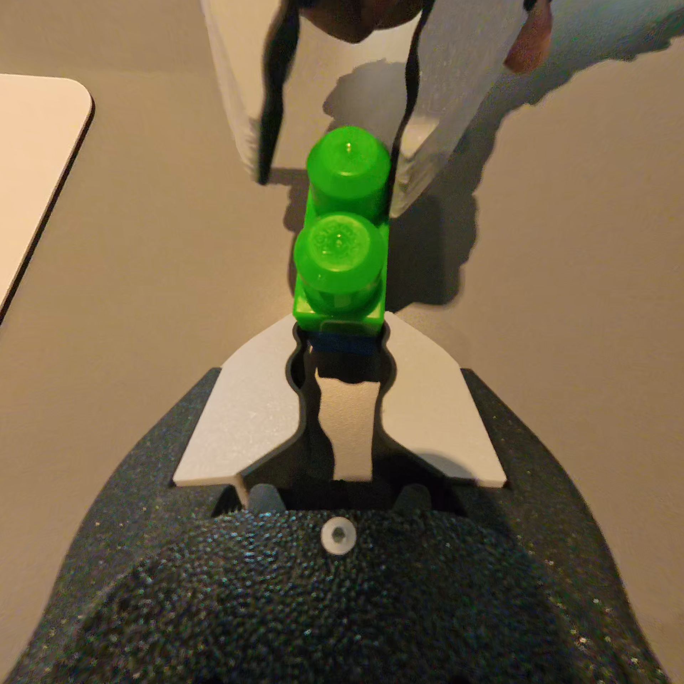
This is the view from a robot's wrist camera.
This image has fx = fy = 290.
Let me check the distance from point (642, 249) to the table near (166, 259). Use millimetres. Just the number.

270

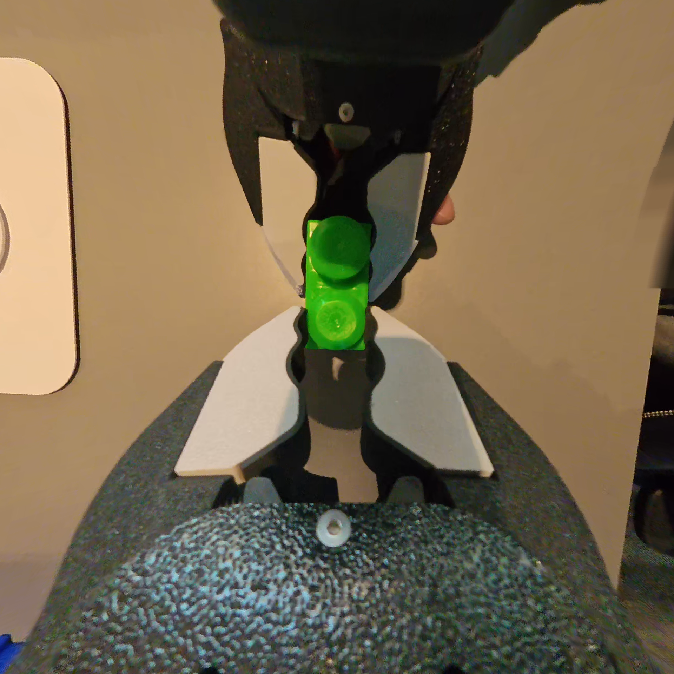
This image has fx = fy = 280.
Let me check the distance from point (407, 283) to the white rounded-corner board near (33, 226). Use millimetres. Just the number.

263

